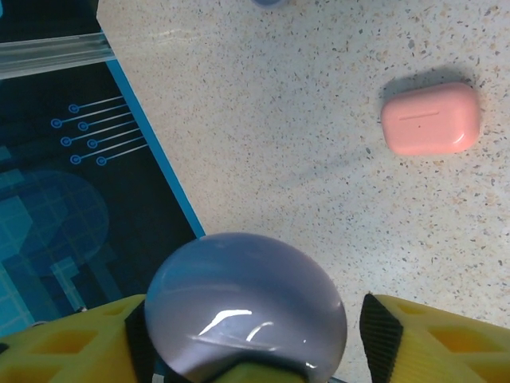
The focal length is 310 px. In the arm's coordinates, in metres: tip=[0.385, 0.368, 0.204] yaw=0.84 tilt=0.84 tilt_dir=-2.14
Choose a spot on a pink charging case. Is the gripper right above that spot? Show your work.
Pink charging case: pixel (434, 120)
Spot straight below the gripper: (469, 144)
Error right in the picture ≈ -0.023 m
Error up in the picture ≈ 0.010 m
Picture right, in the arm's axes = (cos(yaw), sin(yaw)) = (cos(0.84), sin(0.84)) = (0.667, 0.745)
Picture up, in the arm's axes = (-sin(yaw), cos(yaw)) = (-0.745, 0.667)
Move = error right × picture right + error up × picture up = -0.023 × (0.667, 0.745) + 0.010 × (-0.745, 0.667) = (-0.023, -0.010) m
Target = tip + move = (0.385, 0.368) + (-0.023, -0.010) = (0.362, 0.358) m
Distance to move = √((-0.023)² + (-0.010)²) = 0.025 m
Lined up (within 0.02 m)? 0.025 ≥ 0.02, so no
